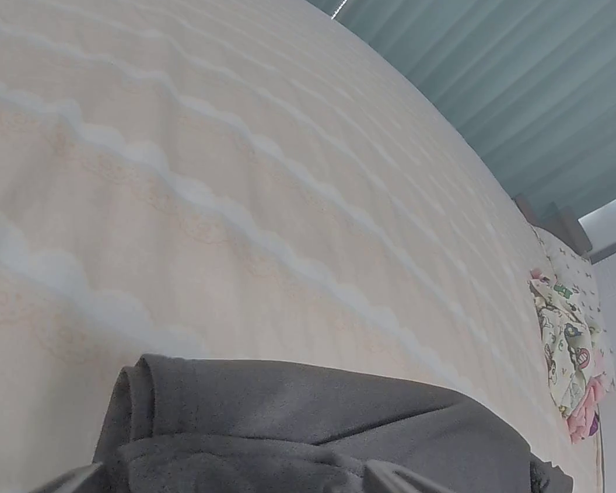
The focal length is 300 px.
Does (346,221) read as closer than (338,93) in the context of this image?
Yes

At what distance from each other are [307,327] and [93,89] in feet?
0.618

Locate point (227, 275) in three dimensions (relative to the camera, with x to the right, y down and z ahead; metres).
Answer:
(-0.037, 0.013, 0.137)

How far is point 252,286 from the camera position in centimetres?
14.3

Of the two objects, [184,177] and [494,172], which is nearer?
[184,177]

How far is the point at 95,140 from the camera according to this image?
0.429ft

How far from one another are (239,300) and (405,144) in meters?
0.409

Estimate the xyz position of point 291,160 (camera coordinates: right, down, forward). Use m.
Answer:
(-0.010, -0.063, 0.226)

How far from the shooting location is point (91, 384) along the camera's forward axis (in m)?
0.076

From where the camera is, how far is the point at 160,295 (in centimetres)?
11.1

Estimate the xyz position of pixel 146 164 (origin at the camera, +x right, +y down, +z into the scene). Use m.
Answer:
(-0.079, -0.045, 0.142)

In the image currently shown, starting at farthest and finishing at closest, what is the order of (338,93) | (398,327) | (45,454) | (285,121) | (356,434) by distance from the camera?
(338,93), (285,121), (398,327), (356,434), (45,454)

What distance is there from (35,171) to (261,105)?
0.185 m

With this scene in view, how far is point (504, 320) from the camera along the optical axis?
1.286 ft

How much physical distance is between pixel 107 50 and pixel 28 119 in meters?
0.110

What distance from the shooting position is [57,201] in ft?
0.335

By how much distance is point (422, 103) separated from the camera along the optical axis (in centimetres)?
90.5

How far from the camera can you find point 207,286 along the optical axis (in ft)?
0.417

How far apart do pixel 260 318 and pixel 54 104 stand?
0.163m

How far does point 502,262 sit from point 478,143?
4.200 feet

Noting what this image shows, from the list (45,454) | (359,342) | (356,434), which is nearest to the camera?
(45,454)

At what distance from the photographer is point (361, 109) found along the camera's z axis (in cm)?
41.7

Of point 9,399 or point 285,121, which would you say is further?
point 285,121
